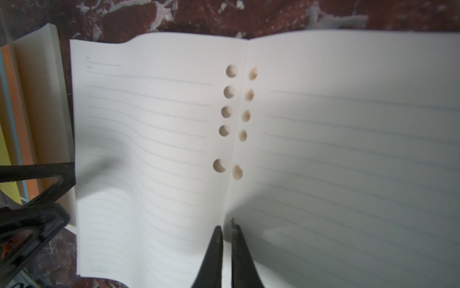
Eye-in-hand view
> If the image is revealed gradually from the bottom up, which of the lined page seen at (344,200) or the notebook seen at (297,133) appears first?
The lined page
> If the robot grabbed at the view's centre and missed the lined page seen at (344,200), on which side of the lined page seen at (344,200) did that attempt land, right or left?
Left
